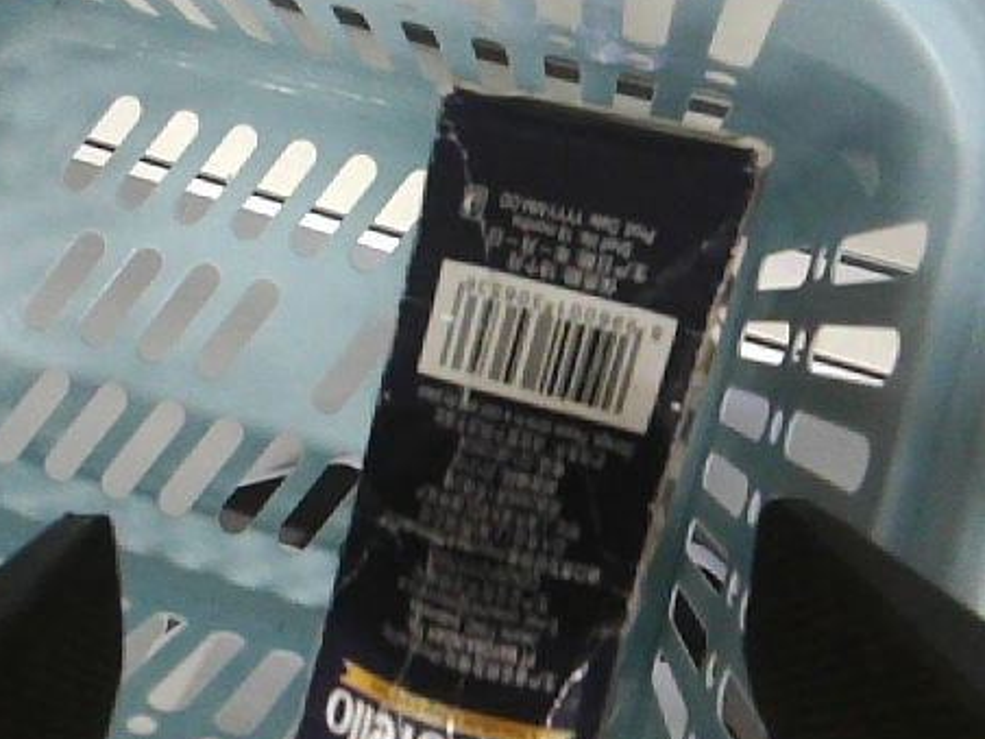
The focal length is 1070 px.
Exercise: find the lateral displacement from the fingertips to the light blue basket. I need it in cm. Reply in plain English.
To line the gripper up with the light blue basket, it needs to move 9.8 cm to the left.
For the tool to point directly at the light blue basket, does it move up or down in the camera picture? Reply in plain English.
Going by the hand-eye camera, the hand must shift toward the light blue basket up.
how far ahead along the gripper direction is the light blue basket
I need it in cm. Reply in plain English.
The approach-axis offset between the TCP and the light blue basket is 21.2 cm.
